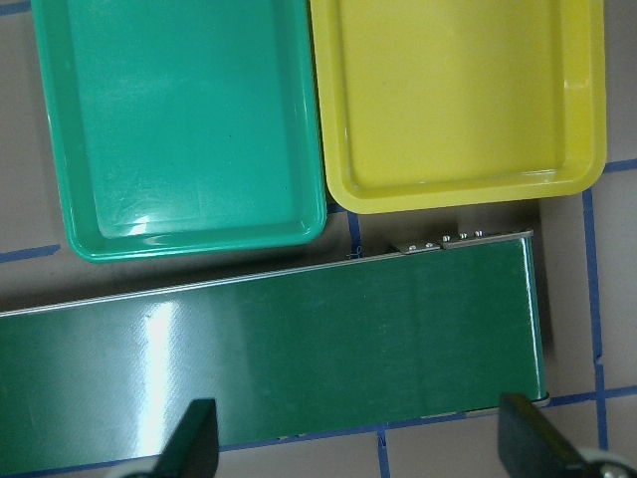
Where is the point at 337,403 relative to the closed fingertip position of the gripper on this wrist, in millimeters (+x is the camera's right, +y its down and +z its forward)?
(4, 90, 256)

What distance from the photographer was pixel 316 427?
1.372 ft

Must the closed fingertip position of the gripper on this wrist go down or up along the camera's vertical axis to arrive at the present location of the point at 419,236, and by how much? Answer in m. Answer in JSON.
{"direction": "up", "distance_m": 0.060}

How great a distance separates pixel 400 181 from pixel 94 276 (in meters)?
0.33

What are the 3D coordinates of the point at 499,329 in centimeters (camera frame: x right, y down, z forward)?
(15.8, 7.9, 40.9)

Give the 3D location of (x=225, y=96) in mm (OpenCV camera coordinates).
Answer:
(-93, -139, 451)

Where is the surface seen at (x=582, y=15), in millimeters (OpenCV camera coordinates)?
(241, -206, 424)

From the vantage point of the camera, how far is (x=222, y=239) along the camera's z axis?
1.474 ft

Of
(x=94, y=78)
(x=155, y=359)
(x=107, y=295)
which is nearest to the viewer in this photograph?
(x=155, y=359)

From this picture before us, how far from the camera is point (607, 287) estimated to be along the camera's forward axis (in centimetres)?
47.5

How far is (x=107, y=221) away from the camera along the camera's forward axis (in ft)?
1.53

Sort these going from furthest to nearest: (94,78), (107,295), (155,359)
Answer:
(107,295), (94,78), (155,359)

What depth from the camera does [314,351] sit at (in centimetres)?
41.1

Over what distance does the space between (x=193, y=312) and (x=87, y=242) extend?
0.14 metres

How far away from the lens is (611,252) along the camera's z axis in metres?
0.47

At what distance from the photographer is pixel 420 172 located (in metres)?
0.46

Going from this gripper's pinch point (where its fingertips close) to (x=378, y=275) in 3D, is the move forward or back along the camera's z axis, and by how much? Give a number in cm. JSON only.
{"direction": "forward", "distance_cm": 24.3}

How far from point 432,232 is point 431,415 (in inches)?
6.86

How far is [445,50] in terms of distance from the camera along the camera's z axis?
445 millimetres

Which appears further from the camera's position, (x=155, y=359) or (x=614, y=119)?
(x=614, y=119)

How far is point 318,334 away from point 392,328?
0.07 m

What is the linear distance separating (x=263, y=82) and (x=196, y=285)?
0.671ft

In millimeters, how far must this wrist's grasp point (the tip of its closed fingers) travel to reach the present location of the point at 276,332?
256

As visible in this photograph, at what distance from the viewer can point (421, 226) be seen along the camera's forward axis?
0.47m

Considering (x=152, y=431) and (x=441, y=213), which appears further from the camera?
(x=441, y=213)

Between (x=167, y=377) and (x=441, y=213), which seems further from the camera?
(x=441, y=213)

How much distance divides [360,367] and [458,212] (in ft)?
0.60
